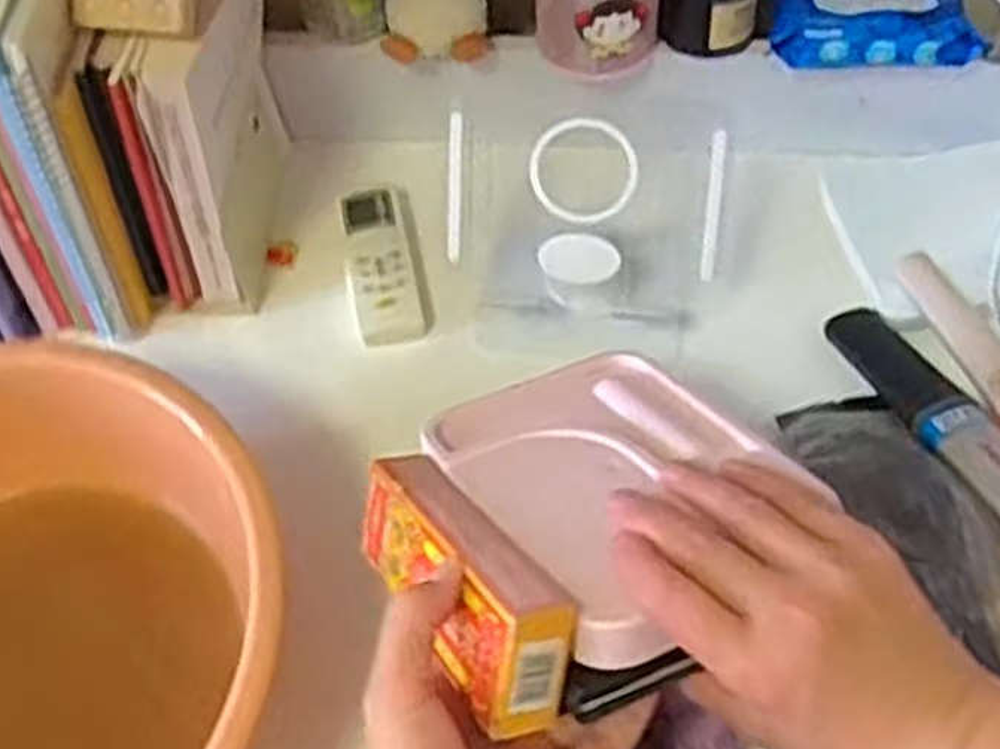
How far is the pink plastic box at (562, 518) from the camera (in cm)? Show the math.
Edges: (450, 407), (666, 654)
Physical span ~ 14.5 cm
Span in pixels = sqrt((666 - 450)**2 + (654 - 407)**2) = 328 px
Focal length ~ 1160 px
Depth = focal length * physical span / span in pixels = 1160 * 14.5 / 328 = 51.3 cm
